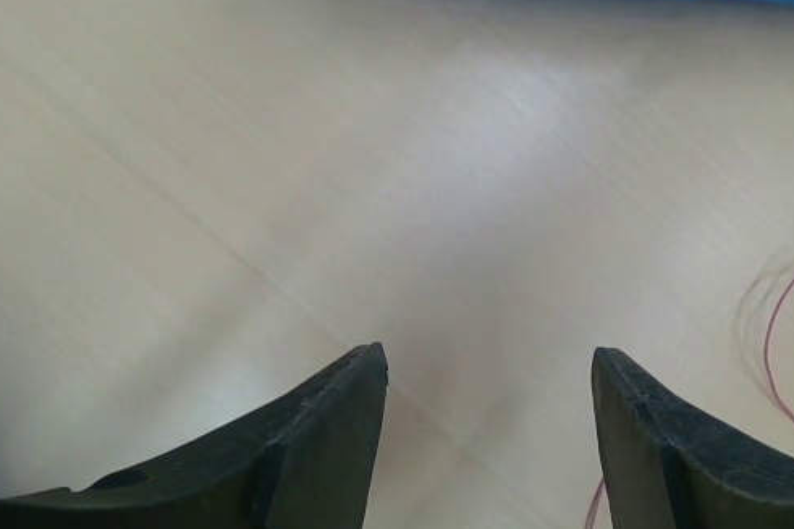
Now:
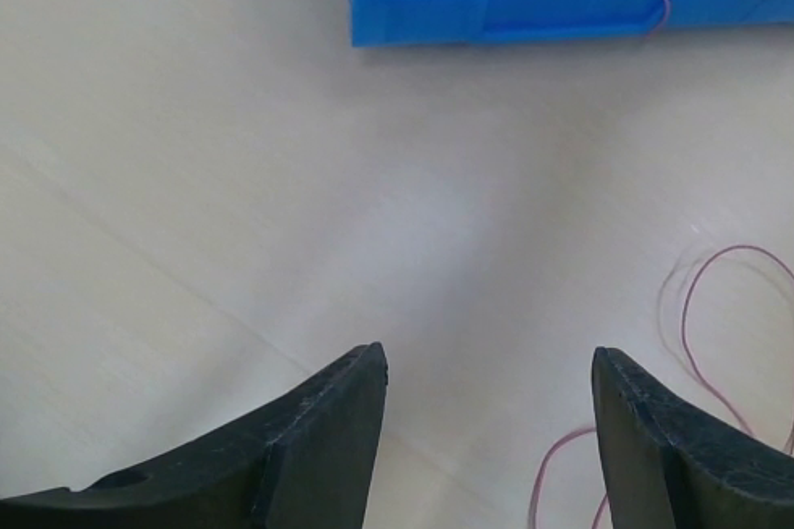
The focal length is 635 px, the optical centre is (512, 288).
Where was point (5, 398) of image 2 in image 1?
[36, 361]
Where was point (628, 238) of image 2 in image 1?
[714, 240]
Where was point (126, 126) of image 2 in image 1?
[183, 71]
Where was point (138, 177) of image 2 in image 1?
[191, 128]
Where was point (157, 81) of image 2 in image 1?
[219, 23]
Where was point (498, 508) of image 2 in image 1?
[553, 522]
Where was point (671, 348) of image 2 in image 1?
[750, 364]
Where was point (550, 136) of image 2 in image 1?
[641, 120]
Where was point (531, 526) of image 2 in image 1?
out of view
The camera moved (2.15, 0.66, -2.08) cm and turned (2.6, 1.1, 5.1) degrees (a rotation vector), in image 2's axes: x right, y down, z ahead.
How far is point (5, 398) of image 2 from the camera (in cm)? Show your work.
Same point in image 1: (36, 361)
Lens distortion: small
With the camera's turn undone = (36, 361) rotated by (-2.6, -1.1, -5.1) degrees = (23, 435)
Disparity in y = 435 − 398 = 37 px
Pixels from centre = 435 − 288 = 147 px
Depth = (focal length × move down − pixels from centre × move ahead) / disparity = (635 × 0.66 − 147 × (-2.08)) / 37 = (419.1 − (-305.76)) / 37 = 724.86 / 37 = 19.6 cm
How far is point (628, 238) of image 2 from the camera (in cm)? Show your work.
Same point in image 1: (714, 240)
Lens distortion: small
With the camera's turn undone = (714, 240) rotated by (-2.6, -1.1, -5.1) degrees = (696, 252)
Disparity in x = 696 − 628 = 68 px
Pixels from centre = 696 − 512 = 184 px
Depth = (focal length × move right − pixels from centre × move ahead) / disparity = (635 × 2.15 − 184 × (-2.08)) / 68 = (1365.25 − (-382.72)) / 68 = 1747.97 / 68 = 25.7 cm
